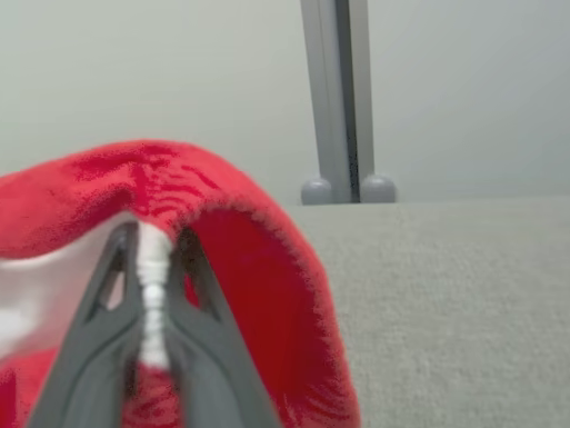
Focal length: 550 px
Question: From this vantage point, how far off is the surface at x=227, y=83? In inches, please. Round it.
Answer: 26

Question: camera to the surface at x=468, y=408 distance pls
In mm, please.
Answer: 236

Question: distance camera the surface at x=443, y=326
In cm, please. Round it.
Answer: 28

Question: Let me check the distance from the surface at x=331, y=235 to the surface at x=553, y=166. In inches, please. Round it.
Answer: 15

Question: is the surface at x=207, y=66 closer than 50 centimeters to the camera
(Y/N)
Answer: N.

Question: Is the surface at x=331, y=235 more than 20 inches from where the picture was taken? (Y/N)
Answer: N.

